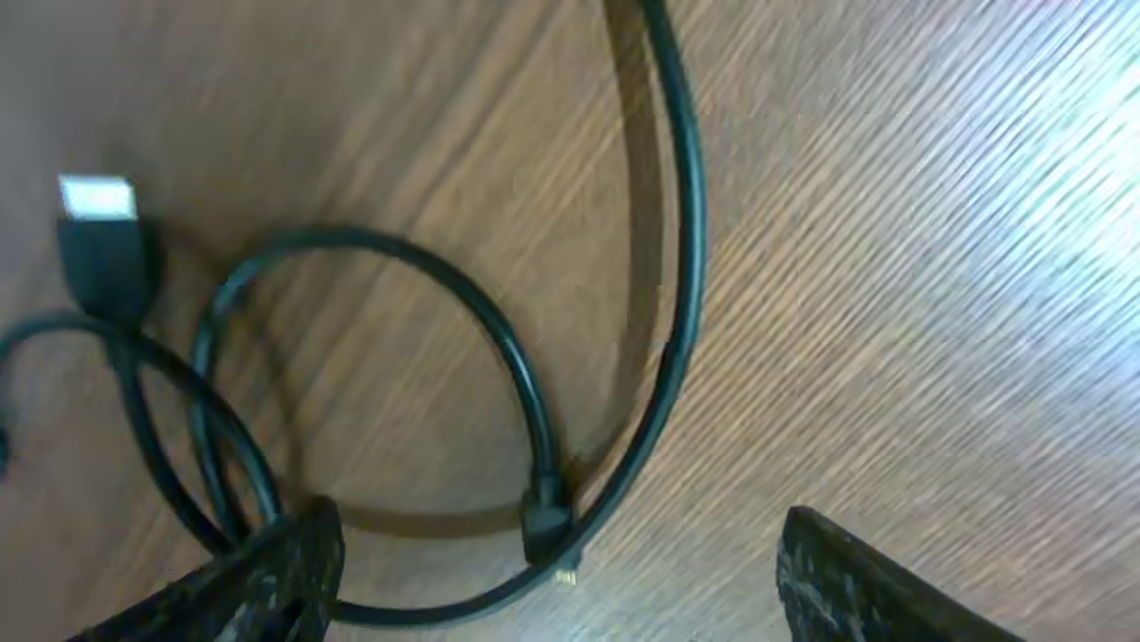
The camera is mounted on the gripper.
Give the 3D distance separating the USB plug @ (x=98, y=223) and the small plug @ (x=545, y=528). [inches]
5.8 in
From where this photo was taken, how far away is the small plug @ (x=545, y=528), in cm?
15.7 cm
